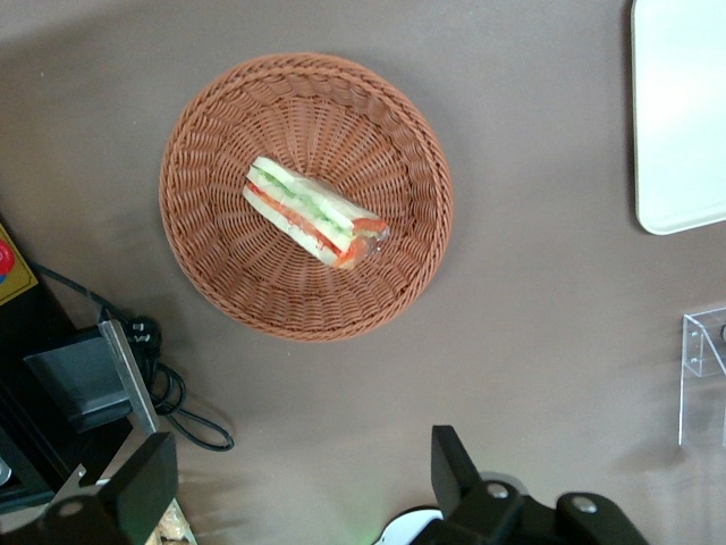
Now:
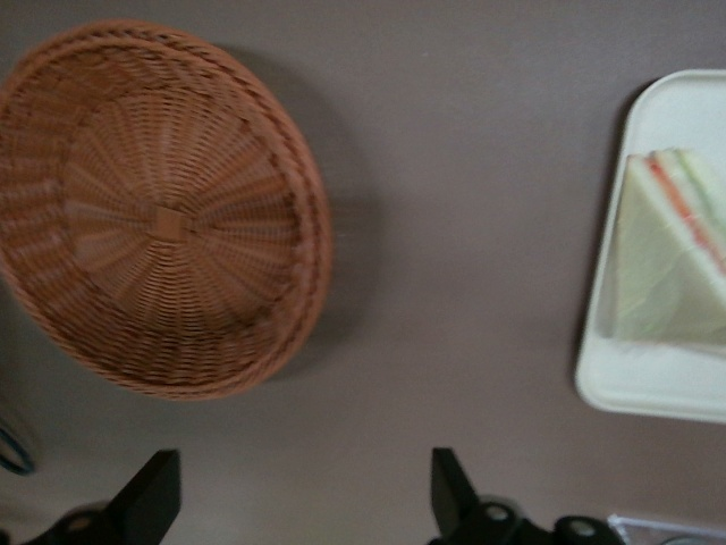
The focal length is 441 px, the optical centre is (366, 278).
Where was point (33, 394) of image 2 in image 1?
[218, 384]
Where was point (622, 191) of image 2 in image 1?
[638, 68]
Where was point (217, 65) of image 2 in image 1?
[338, 68]
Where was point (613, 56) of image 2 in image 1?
out of view
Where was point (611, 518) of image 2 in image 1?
[685, 316]
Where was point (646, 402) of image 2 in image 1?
[690, 219]
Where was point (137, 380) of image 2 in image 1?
[321, 331]
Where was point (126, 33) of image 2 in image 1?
[262, 66]
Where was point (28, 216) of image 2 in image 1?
[199, 235]
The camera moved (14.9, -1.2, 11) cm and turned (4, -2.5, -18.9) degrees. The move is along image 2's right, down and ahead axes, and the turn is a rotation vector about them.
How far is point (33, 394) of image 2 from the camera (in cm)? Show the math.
Match in image 1: (218, 384)
Lens distortion: small
Corrected for the turn = (218, 384) rotated by (-4, 2.5, 18.9) degrees = (206, 364)
Parallax in x = 206 - 33 = 173 px
Pixels from centre = 206 - 366 = -160 px
Depth = (focal length * move right - pixels from centre * move ahead) / parallax = (441 * 14.9 - (-160) * 11) / 173 = (6570.9 - (-1760)) / 173 = 8330.9 / 173 = 48.2 cm
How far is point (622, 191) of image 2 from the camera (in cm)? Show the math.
Match in image 1: (638, 68)
Lens distortion: small
Corrected for the turn = (638, 68) rotated by (-4, 2.5, 18.9) degrees = (708, 200)
Parallax in x = 708 - 622 = 86 px
Pixels from centre = 708 - 366 = 342 px
Depth = (focal length * move right - pixels from centre * move ahead) / parallax = (441 * 14.9 - 342 * 11) / 86 = (6570.9 - 3762) / 86 = 2808.9 / 86 = 32.7 cm
